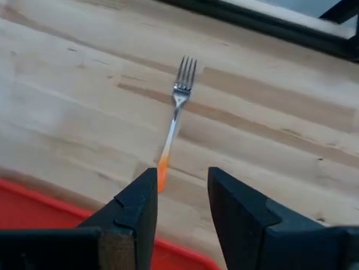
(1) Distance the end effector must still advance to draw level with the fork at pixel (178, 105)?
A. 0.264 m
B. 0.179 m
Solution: A
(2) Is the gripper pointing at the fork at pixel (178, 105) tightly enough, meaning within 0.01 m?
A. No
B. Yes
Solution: A
